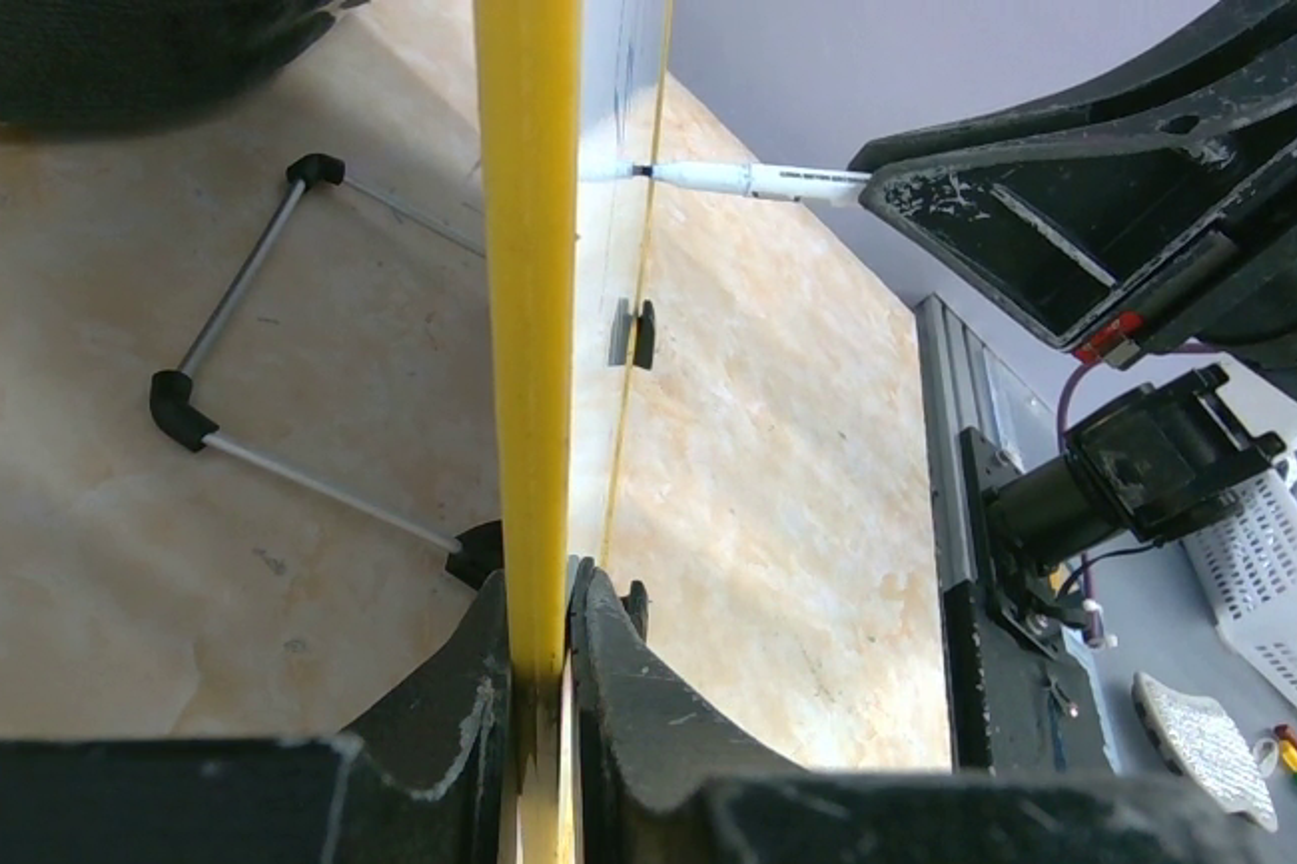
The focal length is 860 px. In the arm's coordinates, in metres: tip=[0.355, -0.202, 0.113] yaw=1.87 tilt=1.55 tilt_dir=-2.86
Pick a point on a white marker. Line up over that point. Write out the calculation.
White marker: at (791, 184)
Spot straight below the gripper: (320, 778)
Gap right in the image: about 0.069 m
Gap up in the image: about 0.147 m
Image right, in the arm's axes = (cos(yaw), sin(yaw)) = (cos(1.87), sin(1.87)) = (-0.295, 0.956)
Image up, in the arm's axes = (-sin(yaw), cos(yaw)) = (-0.956, -0.295)
Move = gap right * image right + gap up * image up = 0.069 * (-0.295, 0.956) + 0.147 * (-0.956, -0.295) = (-0.161, 0.023) m
Goal = tip + move = (0.355, -0.202) + (-0.161, 0.023) = (0.194, -0.179) m
Distance to move = sqrt((-0.161)^2 + 0.023^2) = 0.163 m
Lined up before the move (within 0.02 m)? 0.163 >= 0.02, so no
